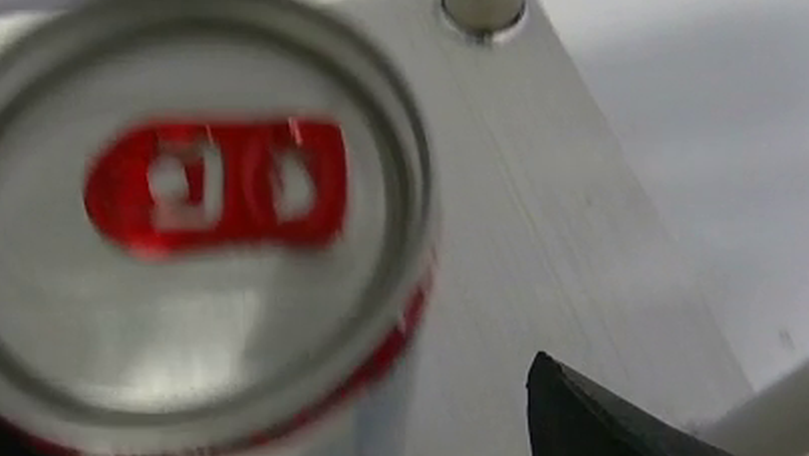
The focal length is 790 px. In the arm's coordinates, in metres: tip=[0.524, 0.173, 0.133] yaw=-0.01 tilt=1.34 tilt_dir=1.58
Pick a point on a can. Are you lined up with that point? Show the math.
Can: at (169, 230)
Spot straight below the gripper: (297, 379)
Offset right in the image ≈ -0.002 m
Offset up in the image ≈ -0.015 m, ignoring height (the point only appears above the landing spot because of the viewpoint)
Image right, in the arm's axes = (cos(yaw), sin(yaw)) = (cos(-0.01), sin(-0.01)) = (1.000, -0.010)
Image up, in the arm's axes = (-sin(yaw), cos(yaw)) = (0.010, 1.000)
Move = offset right × image right + offset up × image up = -0.002 × (1.000, -0.010) + (-0.015) × (0.010, 1.000) = (-0.002, -0.015) m
New position = tip + move = (0.524, 0.173) + (-0.002, -0.015) = (0.522, 0.158) m
Distance to move = √((-0.002)² + (-0.015)²) = 0.015 m
Lined up (within 0.02 m)? 0.015 < 0.02, so yes
